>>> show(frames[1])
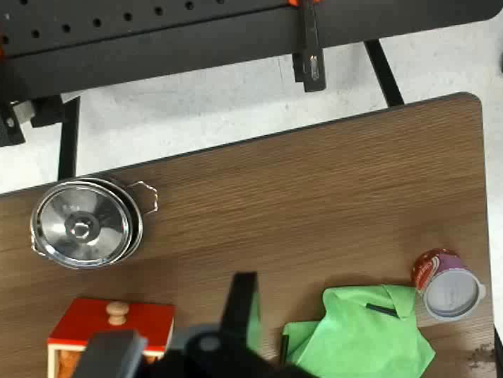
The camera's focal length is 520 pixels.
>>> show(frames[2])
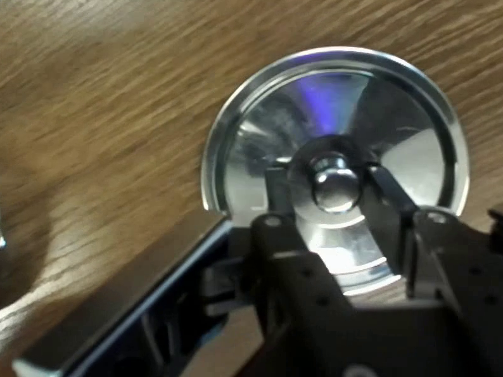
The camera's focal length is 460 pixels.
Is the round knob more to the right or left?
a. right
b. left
a
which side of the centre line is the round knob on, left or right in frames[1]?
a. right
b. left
b
